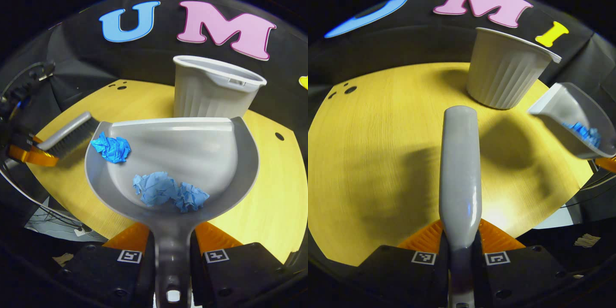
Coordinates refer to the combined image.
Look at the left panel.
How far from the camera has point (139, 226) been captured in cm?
10.8

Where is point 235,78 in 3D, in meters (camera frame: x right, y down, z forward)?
(0.122, -0.138, 0.154)

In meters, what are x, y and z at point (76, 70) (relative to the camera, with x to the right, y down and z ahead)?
(-0.505, -0.585, 0.588)

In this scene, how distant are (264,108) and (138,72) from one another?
0.660 metres

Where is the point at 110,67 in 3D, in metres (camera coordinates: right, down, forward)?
(-0.278, -0.574, 0.626)

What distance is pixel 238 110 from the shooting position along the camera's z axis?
0.746 ft

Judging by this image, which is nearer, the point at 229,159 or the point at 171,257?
the point at 171,257

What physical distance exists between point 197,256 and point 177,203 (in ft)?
0.254

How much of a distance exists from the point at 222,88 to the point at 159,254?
26.4 centimetres

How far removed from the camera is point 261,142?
36.4 centimetres

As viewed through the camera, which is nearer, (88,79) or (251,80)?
(251,80)

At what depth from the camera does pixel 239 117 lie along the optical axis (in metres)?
0.144

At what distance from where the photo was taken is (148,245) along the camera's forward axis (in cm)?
7.8

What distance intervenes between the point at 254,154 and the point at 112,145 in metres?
0.166

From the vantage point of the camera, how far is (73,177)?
315mm

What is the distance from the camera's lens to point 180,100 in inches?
11.12

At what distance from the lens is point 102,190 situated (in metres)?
0.128

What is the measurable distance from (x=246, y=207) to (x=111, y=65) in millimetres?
925

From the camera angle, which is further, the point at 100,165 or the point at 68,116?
the point at 68,116

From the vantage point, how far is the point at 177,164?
0.157 meters

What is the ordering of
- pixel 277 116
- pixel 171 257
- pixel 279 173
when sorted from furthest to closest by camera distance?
pixel 277 116 > pixel 279 173 > pixel 171 257

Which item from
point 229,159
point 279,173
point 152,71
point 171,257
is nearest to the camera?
point 171,257

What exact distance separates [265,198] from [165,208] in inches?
11.67
